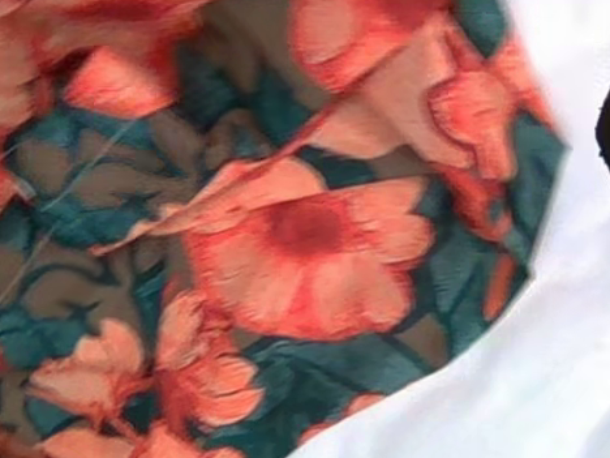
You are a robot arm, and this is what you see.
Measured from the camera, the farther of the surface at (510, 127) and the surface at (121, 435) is the surface at (121, 435).
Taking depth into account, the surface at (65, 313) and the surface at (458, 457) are 7 inches apart.
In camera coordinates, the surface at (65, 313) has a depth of 14 inches.
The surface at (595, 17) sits 13 inches from the camera.
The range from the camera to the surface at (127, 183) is 12 inches.
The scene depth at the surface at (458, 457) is 16 inches.
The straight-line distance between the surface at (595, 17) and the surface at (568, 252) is 4 inches.
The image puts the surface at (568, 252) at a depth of 14 inches.
